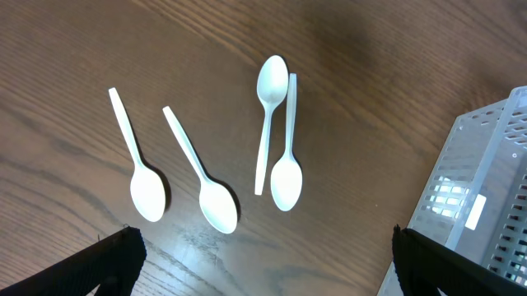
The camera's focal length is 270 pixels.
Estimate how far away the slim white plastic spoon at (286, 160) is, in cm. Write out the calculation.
Actual span ~ 13.6 cm
Opposite edges: (286, 99), (286, 210)
Span in pixels = 210 - 99 = 111 px
Distance = focal length * actual span / span in pixels = 270 * 13.6 / 111 = 33.1 cm
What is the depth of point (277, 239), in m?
0.322
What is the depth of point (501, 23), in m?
0.360
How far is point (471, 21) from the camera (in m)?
0.358
